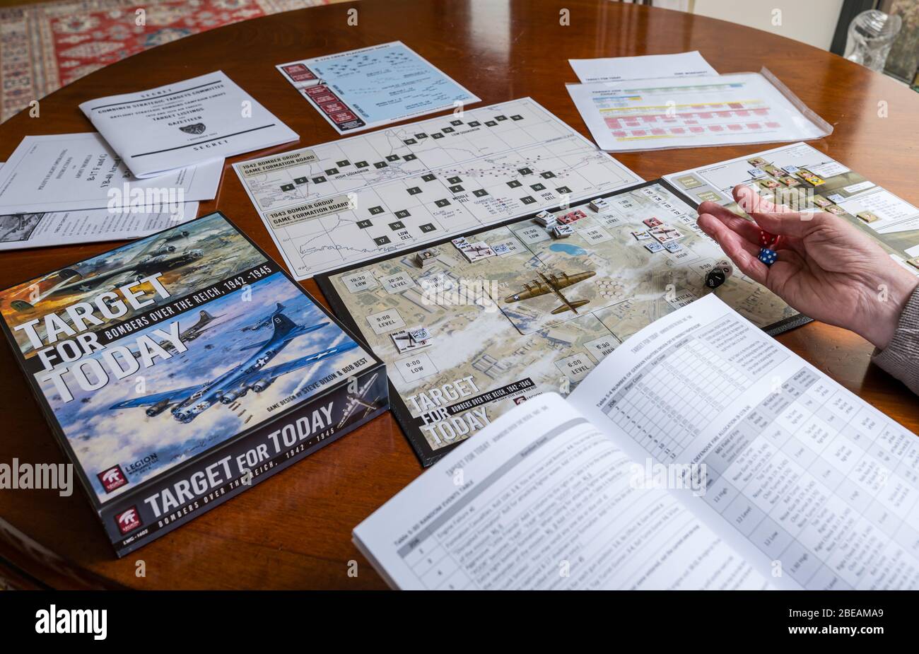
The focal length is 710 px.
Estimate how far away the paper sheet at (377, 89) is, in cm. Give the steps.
Edge pixels: (276, 67), (480, 100)
Actual size ≈ 37.0 cm
Size in pixels = √((480 - 276)² + (100 - 67)²) = 207 px
Distance from the camera = focal length · actual size / size in pixels = 710 · 37.0 / 207 = 126.9 cm
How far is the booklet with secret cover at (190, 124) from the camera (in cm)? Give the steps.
Edge pixels: (80, 105), (298, 138)
Actual size ≈ 36.1 cm
Size in pixels = √((298 - 80)² + (138 - 105)²) = 220 px
Distance from the camera = focal length · actual size / size in pixels = 710 · 36.1 / 220 = 116.5 cm
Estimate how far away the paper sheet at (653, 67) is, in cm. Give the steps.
Edge pixels: (574, 72), (707, 62)
Actual size ≈ 25.0 cm
Size in pixels = √((707 - 574)² + (72 - 62)²) = 133 px
Distance from the camera = focal length · actual size / size in pixels = 710 · 25.0 / 133 = 133.5 cm
